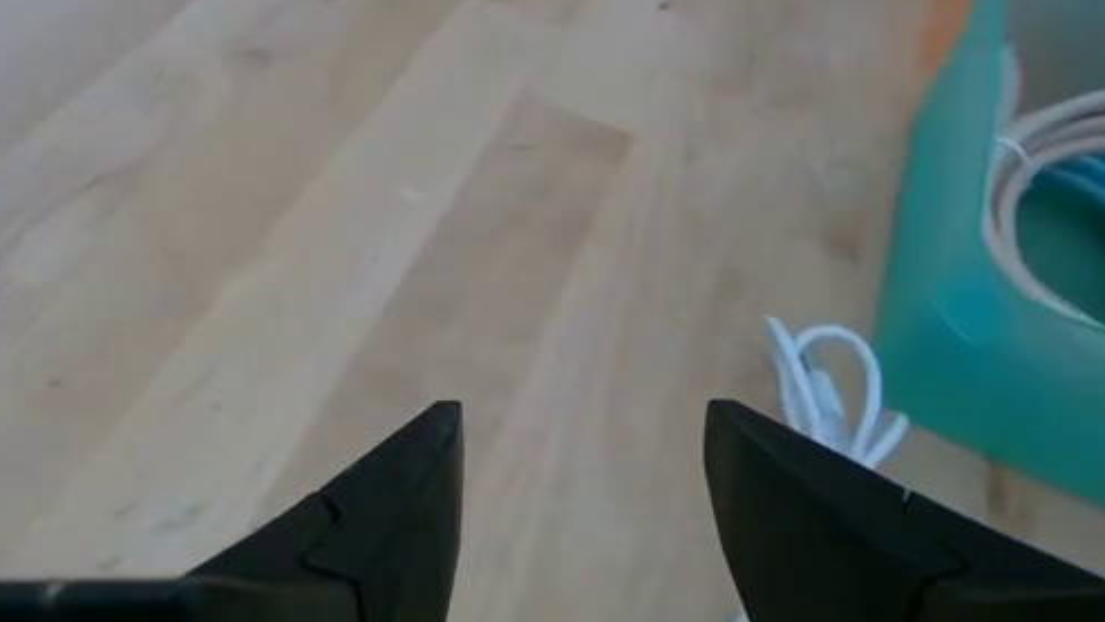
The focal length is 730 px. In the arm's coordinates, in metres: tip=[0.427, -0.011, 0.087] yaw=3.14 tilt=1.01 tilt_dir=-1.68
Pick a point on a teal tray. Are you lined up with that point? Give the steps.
Teal tray: at (1077, 403)
Going straight down, the gripper lands at: (495, 593)
Offset right in the picture ≈ 0.151 m
Offset up in the picture ≈ 0.043 m
Picture right, in the arm's axes = (cos(yaw), sin(yaw)) = (cos(3.14), sin(3.14)) = (-1.000, 0.002)
Picture up, in the arm's axes = (-sin(yaw), cos(yaw)) = (-0.002, -1.000)
Move = offset right * picture right + offset up * picture up = 0.151 * (-1.000, 0.002) + 0.043 * (-0.002, -1.000) = (-0.151, -0.043) m
Target = tip + move = (0.427, -0.011) + (-0.151, -0.043) = (0.276, -0.054) m
Distance to move = sqrt((-0.151)^2 + (-0.043)^2) = 0.157 m
Lined up (within 0.02 m)? 0.157 >= 0.02, so no
